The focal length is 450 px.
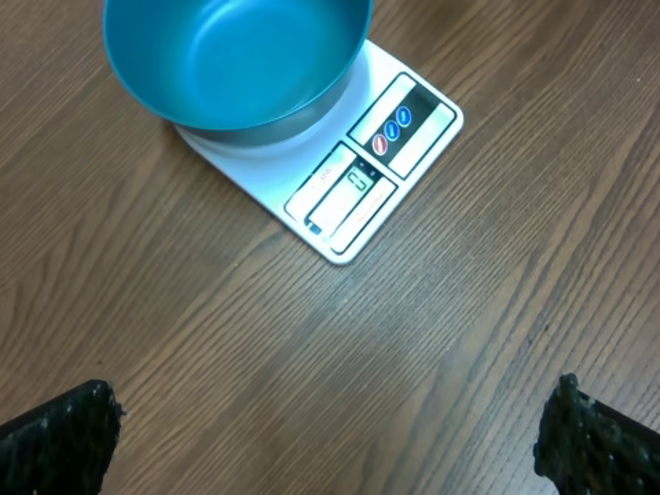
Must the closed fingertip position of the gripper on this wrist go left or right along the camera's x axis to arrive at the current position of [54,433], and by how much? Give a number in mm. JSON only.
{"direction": "left", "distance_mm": 47}

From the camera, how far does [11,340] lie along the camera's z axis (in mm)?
345

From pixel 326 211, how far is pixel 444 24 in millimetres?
192

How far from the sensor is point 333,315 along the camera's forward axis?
1.074 ft

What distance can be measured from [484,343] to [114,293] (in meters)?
0.279

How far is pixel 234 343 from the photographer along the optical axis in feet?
1.081

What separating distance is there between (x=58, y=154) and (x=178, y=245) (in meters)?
0.136

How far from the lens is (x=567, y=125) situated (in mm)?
342

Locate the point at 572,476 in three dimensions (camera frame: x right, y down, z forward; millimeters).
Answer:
(46, 44, 84)

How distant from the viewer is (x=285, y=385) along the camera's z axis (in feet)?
1.050

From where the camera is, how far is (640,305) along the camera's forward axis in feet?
1.017

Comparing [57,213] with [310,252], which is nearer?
[310,252]

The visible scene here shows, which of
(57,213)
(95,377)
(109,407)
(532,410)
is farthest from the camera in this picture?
(57,213)

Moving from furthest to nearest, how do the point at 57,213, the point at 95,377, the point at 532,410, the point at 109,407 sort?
the point at 57,213, the point at 95,377, the point at 532,410, the point at 109,407

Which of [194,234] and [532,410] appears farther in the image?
[194,234]

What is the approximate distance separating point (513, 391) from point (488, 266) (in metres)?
0.089

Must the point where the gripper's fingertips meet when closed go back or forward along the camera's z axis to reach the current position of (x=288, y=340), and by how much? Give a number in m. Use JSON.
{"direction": "forward", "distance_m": 0.231}

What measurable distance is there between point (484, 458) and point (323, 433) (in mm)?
110

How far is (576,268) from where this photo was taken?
319mm

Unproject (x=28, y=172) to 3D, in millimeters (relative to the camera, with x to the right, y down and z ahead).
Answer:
(-252, -63, 374)

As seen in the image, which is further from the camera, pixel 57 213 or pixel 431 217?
pixel 57 213

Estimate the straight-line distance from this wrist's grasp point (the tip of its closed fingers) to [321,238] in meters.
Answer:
0.230

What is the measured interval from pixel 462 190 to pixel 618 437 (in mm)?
282

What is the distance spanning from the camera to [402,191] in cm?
32.7

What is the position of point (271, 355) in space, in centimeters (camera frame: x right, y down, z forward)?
(-4.2, 7.8, 32.5)

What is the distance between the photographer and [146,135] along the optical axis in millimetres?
371

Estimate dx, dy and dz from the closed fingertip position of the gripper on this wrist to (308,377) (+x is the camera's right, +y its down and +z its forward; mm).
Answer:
(-15, 59, 225)
